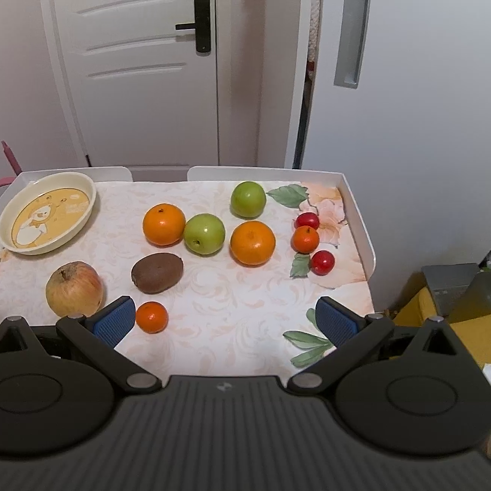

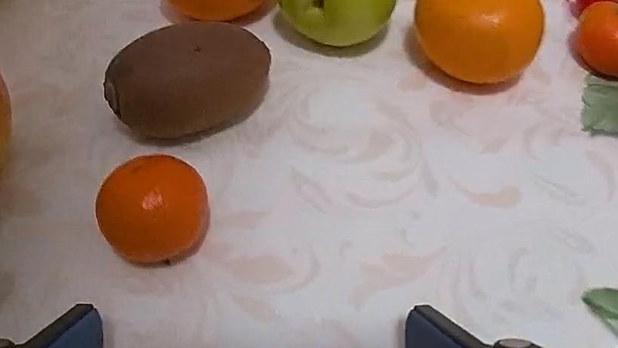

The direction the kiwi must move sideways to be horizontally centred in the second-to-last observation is right.
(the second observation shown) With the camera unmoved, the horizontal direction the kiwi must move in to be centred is right.
